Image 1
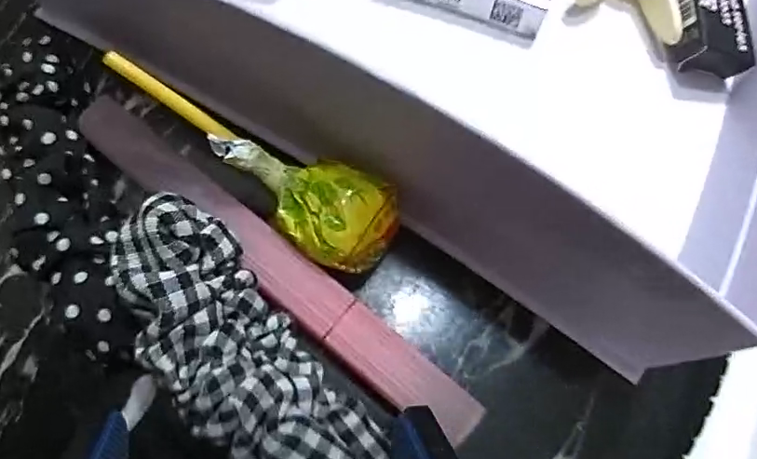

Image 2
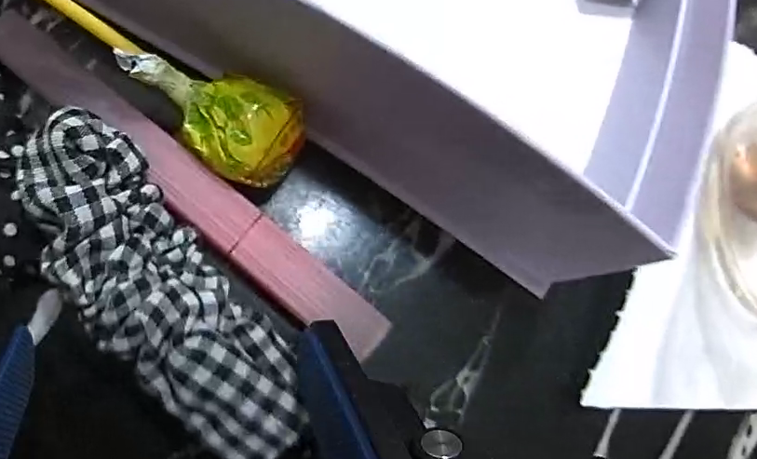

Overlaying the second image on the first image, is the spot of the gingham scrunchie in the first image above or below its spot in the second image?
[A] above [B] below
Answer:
B
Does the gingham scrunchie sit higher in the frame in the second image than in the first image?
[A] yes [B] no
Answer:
A
